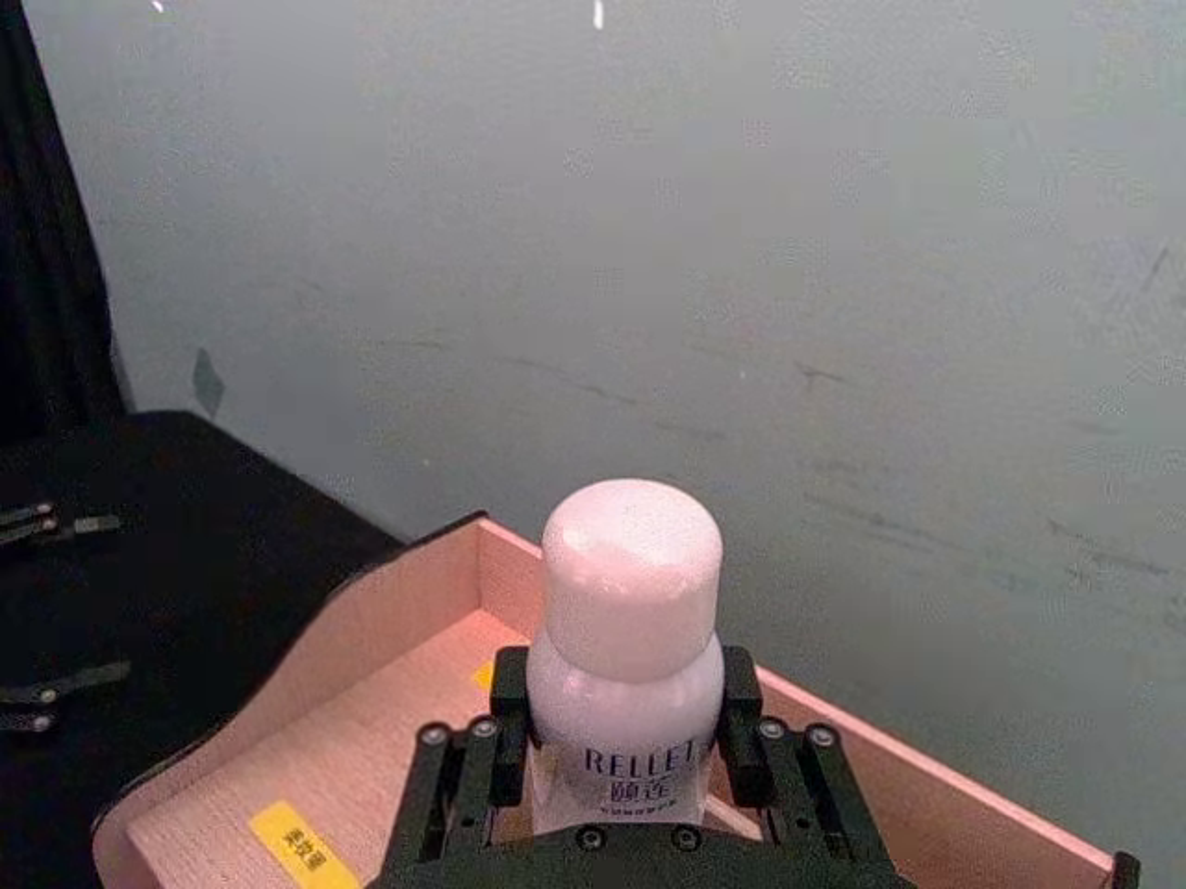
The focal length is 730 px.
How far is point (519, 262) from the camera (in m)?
0.412
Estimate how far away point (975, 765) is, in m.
0.337
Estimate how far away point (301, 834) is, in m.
0.260
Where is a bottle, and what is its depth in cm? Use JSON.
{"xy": [623, 662], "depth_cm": 13.1}
